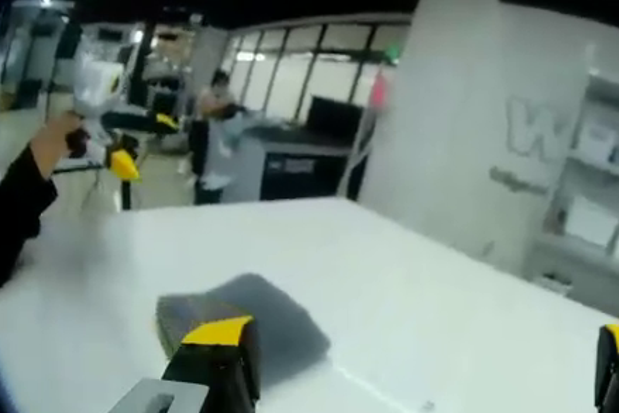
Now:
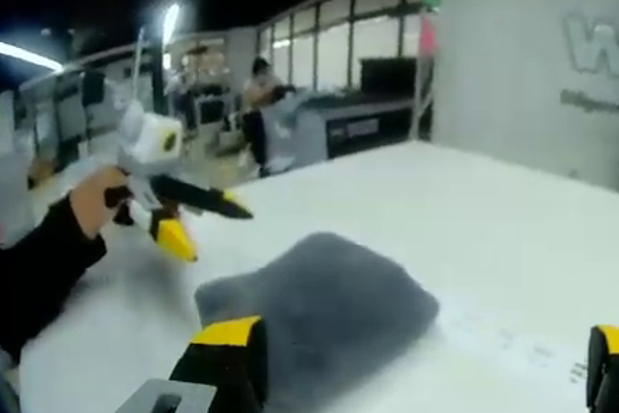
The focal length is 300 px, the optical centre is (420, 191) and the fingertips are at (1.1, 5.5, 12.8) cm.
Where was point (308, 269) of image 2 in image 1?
[241, 302]
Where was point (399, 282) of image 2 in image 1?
[304, 322]
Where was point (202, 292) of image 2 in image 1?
[162, 302]
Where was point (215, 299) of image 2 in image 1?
[174, 310]
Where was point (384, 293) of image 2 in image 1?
[292, 328]
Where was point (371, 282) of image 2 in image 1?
[285, 319]
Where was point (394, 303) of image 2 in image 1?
[296, 336]
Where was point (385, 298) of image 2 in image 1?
[293, 331]
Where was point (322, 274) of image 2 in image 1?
[251, 307]
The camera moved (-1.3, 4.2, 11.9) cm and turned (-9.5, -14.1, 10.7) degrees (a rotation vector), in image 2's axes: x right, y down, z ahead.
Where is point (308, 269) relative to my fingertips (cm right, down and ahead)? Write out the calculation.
In image 1: (241, 302)
Lens distortion: too large to triangulate
Depth by eye: about 25.9 cm
Right of the camera: about -10.5 cm
Down from the camera: about 7.3 cm
From the fingertips = (right, down, depth) - fingertips = (-10.5, 7.3, 25.9) - (1.1, 5.5, 12.8) = (-11.6, 1.8, 13.1) cm
Is that point where the fingertips would close? no
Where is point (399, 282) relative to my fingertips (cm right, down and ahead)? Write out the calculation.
In image 1: (304, 322)
Lens distortion: too large to triangulate
Depth by eye: about 24.9 cm
Right of the camera: about -1.8 cm
Down from the camera: about 7.9 cm
From the fingertips = (right, down, depth) - fingertips = (-1.8, 7.9, 24.9) - (1.1, 5.5, 12.8) = (-2.9, 2.4, 12.1) cm
Is that point where the fingertips would close? no
